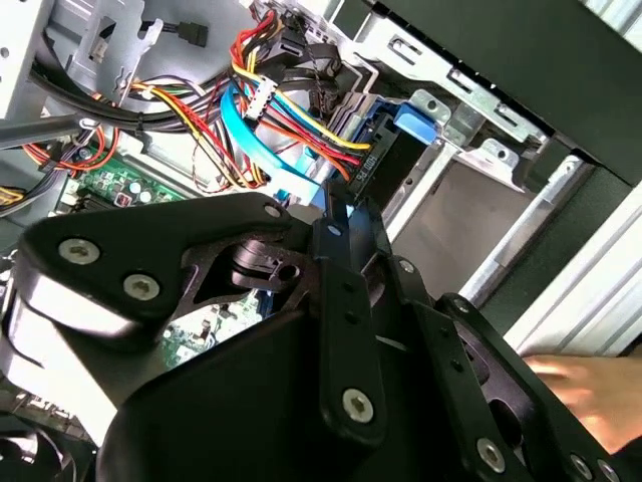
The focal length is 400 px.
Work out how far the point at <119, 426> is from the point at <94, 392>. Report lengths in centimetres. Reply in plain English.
Around 1.1 centimetres, point to point.
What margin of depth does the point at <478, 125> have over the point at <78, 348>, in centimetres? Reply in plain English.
9.8 centimetres farther.
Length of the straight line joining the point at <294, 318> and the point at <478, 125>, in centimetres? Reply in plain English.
It's about 12.2 centimetres.
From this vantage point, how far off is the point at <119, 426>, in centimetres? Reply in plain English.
It's about 5.6 centimetres away.
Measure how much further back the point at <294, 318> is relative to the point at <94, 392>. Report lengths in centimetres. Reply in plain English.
Around 2.6 centimetres deeper.
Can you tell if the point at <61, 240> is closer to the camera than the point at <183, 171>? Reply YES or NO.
YES
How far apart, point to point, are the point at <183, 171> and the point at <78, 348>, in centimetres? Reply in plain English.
About 26.7 centimetres apart.
